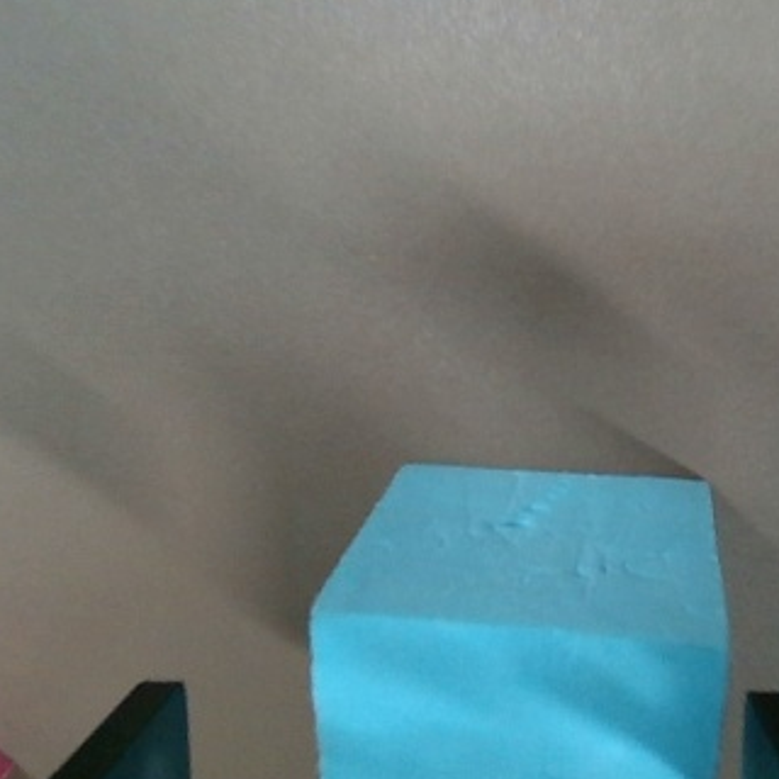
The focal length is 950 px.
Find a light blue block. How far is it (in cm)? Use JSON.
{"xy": [522, 634], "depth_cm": 13.5}
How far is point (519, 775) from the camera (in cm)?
14.0
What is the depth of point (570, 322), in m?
0.179
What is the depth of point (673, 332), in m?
0.178
